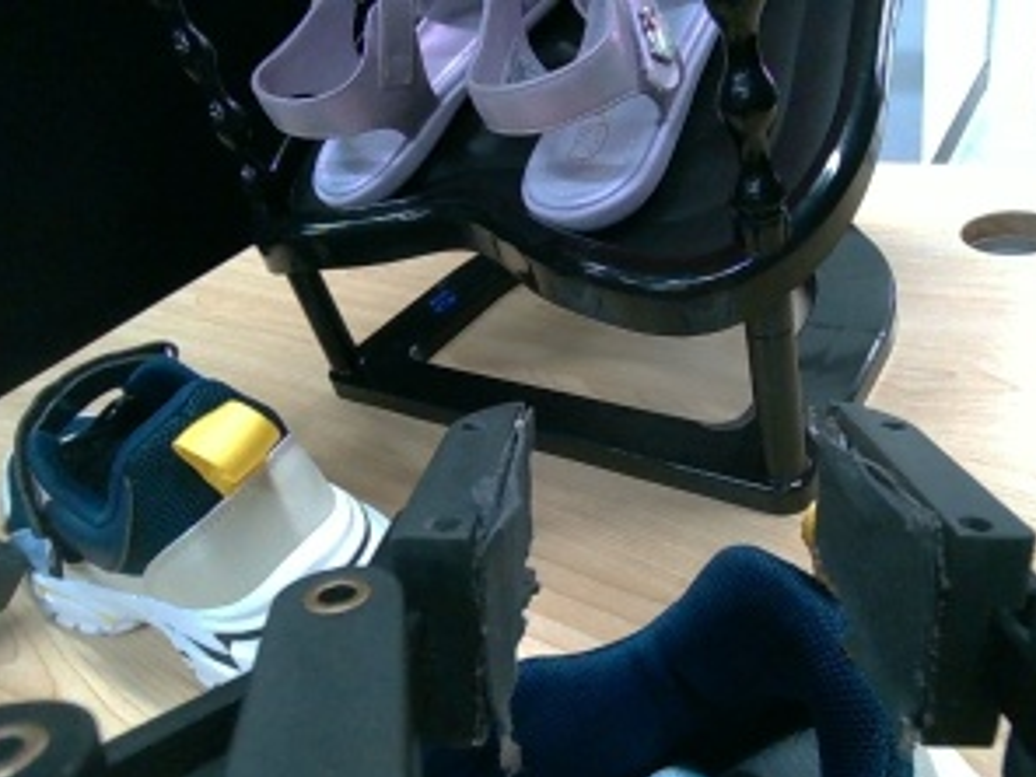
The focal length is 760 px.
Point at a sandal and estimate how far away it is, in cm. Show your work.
Location: (593, 159)
Edges: (481, 115), (684, 115)
Size in pixels = 684 - 481 = 203 px
Actual size: about 6.8 cm
Depth = focal length * actual size / size in pixels = 760 * 6.8 / 203 = 25.5 cm
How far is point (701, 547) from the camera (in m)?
0.280
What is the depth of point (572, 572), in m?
0.285
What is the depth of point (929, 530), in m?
0.075
